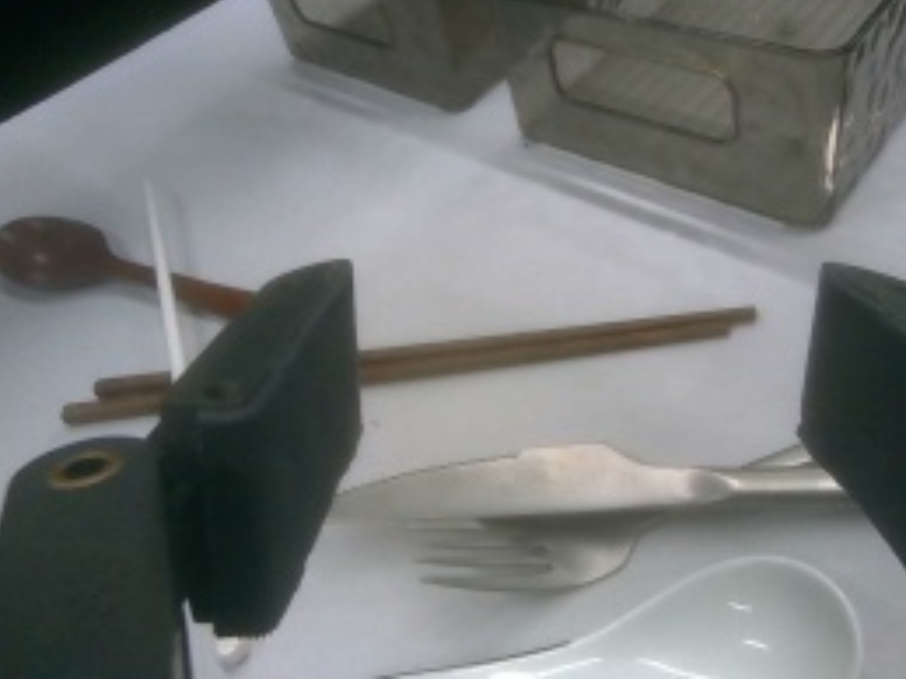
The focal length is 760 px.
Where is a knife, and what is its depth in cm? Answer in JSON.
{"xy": [557, 477], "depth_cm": 21.6}
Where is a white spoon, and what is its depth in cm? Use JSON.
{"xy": [753, 621], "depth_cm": 18.3}
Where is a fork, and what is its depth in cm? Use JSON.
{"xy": [533, 551], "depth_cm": 21.2}
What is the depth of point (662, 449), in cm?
23.4
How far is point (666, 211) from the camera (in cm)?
30.9
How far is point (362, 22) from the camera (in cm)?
39.4
